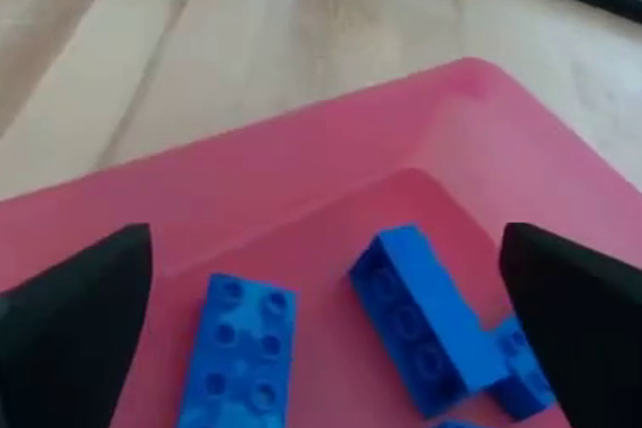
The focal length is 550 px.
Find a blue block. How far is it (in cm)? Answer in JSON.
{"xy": [231, 420], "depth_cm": 15.9}
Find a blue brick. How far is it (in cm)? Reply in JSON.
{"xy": [522, 393], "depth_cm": 20.2}
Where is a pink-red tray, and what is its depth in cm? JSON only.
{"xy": [435, 150], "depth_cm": 28.0}
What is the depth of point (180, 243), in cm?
20.7
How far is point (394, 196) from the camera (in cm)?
27.0
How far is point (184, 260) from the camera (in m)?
0.21
